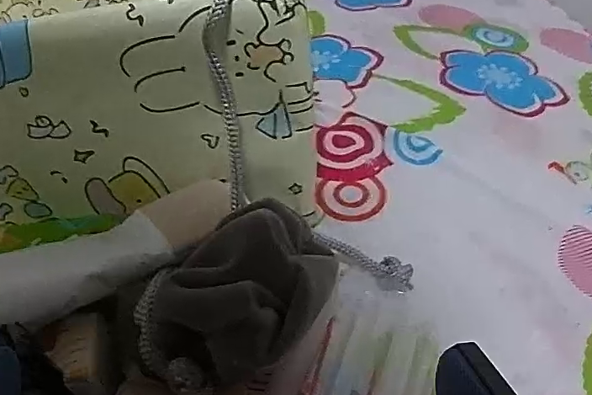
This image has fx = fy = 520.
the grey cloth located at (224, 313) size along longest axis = 6 cm
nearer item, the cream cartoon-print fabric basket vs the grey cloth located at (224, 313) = the grey cloth
